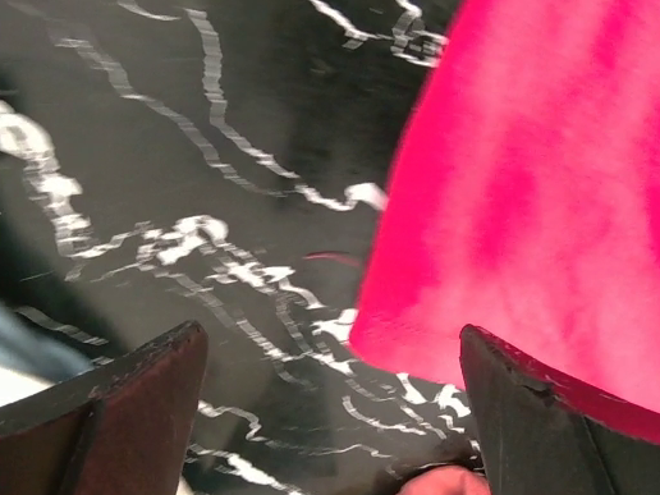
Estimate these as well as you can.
Question: closest to cam between the point at (624, 375) and the point at (623, 193)?
Answer: The point at (623, 193) sits closer.

Question: closest to cam between the point at (353, 331) and the point at (210, 64)?
Answer: The point at (210, 64) sits closer.

Question: closest to cam between the point at (280, 28) and the point at (337, 257)?
Answer: The point at (280, 28) sits closer.

